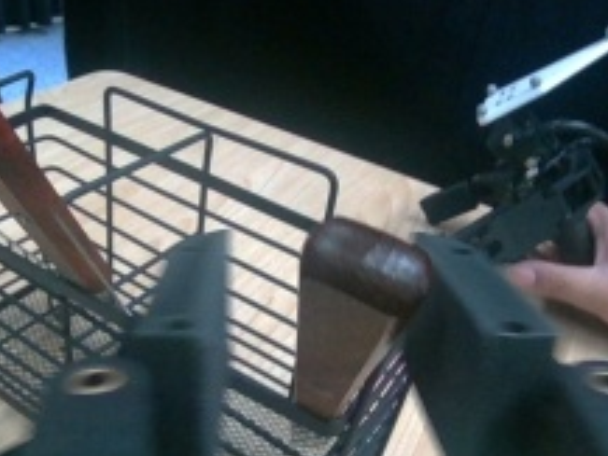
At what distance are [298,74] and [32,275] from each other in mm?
1340

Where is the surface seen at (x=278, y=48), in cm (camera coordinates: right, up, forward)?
(-6.3, 42.4, 147.1)

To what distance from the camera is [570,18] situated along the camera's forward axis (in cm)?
115.2

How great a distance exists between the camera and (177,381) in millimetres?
75

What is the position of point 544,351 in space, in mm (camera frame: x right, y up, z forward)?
(29, -15, 75)

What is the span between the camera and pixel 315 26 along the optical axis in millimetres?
1405

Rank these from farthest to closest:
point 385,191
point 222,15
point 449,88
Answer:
point 222,15 → point 449,88 → point 385,191

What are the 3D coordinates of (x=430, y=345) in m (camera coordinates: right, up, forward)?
(0.019, -0.018, 0.093)

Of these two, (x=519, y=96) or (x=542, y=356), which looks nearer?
(x=542, y=356)

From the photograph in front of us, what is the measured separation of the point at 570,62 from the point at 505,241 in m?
0.115

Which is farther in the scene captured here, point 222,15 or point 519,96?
point 222,15

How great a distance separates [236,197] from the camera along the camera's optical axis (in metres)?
0.242

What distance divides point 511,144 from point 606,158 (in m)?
0.943

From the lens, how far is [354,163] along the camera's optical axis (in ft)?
1.852

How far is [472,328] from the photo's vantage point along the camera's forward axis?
79 millimetres

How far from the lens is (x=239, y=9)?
1.488 metres

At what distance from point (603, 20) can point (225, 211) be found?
95.5 cm

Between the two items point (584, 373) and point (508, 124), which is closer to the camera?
point (584, 373)

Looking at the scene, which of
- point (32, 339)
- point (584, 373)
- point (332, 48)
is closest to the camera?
point (584, 373)

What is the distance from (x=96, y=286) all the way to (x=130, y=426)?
0.126m

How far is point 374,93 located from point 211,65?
0.458 metres

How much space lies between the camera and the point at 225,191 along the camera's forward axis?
0.802 feet

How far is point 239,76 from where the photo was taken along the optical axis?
5.124 feet
